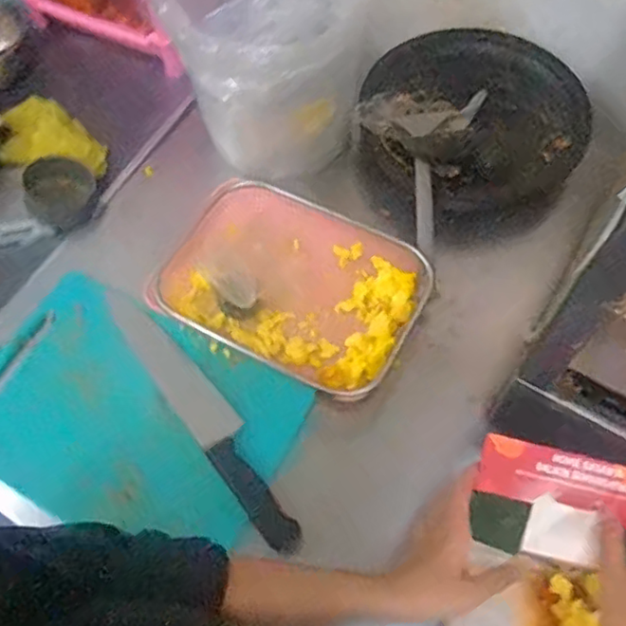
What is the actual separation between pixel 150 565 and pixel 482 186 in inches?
23.03

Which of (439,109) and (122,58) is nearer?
(439,109)

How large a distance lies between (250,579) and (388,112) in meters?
0.587

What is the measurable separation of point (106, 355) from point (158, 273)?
4.47 inches

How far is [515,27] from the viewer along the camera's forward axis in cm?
87.3

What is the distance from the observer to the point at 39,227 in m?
0.846

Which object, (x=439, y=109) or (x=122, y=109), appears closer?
(x=439, y=109)

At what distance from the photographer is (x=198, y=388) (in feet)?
2.325

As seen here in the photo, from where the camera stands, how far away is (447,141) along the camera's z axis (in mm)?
792

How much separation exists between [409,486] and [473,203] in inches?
14.08

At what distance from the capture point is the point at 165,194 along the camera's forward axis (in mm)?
829

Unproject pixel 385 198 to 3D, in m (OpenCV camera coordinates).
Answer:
(0.093, -0.147, 0.810)

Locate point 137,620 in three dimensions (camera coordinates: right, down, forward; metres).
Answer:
(-0.122, 0.213, 0.437)

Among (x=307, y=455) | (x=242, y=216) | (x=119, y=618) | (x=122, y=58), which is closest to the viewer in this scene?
(x=119, y=618)

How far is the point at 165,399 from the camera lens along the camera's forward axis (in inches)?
27.82

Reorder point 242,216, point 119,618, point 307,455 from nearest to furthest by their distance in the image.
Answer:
1. point 119,618
2. point 307,455
3. point 242,216

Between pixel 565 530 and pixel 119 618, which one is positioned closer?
pixel 119 618

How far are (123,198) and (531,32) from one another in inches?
23.81

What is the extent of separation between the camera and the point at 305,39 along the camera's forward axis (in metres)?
0.664

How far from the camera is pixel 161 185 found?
842 mm

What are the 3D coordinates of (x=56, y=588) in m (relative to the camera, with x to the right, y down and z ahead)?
(-0.170, 0.182, 0.417)

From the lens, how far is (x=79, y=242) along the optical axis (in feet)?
2.715

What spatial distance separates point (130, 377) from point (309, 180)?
13.92 inches
